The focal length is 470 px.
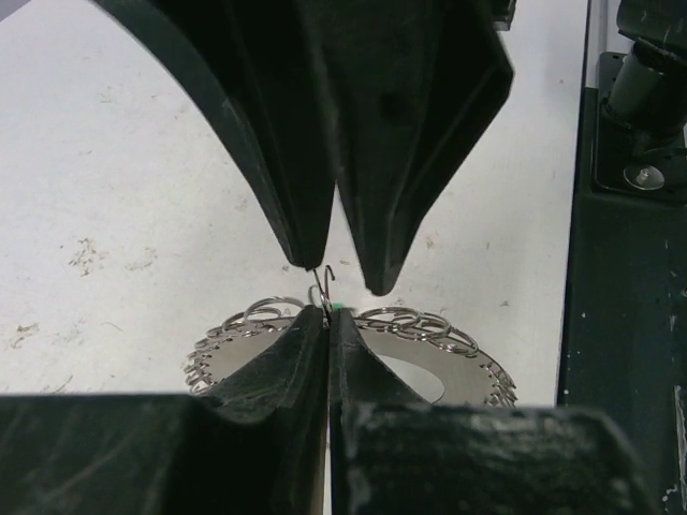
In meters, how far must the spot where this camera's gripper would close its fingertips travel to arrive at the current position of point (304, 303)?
0.175

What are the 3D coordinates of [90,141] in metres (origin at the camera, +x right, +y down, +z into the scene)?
(-0.242, -0.112, 0.444)

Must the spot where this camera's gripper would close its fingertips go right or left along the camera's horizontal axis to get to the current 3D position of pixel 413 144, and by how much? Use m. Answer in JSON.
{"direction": "right", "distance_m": 0.021}

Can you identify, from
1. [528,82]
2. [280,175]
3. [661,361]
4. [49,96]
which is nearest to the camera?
[280,175]

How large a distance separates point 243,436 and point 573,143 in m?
0.439

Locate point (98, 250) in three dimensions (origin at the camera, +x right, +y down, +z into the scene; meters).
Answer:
(-0.192, -0.005, 0.362)

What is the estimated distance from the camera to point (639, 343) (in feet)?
0.959

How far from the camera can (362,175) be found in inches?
4.61

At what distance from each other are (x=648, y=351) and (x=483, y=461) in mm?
320

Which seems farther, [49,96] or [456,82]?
[49,96]

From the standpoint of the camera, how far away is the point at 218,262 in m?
0.350

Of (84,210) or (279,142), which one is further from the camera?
(84,210)

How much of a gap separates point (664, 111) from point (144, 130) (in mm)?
459

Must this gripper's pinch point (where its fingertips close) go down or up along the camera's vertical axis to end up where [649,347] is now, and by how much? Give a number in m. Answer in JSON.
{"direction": "down", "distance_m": 0.038}

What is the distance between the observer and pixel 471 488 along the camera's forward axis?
30 mm

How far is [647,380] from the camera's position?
0.278 metres

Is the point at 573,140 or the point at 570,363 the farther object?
the point at 573,140

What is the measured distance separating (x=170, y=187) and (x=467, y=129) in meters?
0.334

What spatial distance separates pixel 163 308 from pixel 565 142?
1.183ft

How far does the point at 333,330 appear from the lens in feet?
0.407

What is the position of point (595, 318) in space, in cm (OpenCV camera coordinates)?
(16.7, 4.0, 30.5)

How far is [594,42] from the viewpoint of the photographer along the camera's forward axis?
503mm

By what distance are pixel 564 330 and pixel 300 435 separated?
0.271 meters

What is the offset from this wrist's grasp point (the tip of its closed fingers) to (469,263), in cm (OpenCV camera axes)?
(9.7, -1.4, 18.8)

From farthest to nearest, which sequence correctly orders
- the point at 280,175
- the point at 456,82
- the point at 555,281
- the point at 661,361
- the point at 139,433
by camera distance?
the point at 555,281 → the point at 661,361 → the point at 280,175 → the point at 456,82 → the point at 139,433

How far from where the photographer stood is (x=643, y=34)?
0.334 m

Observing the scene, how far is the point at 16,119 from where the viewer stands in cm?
47.1
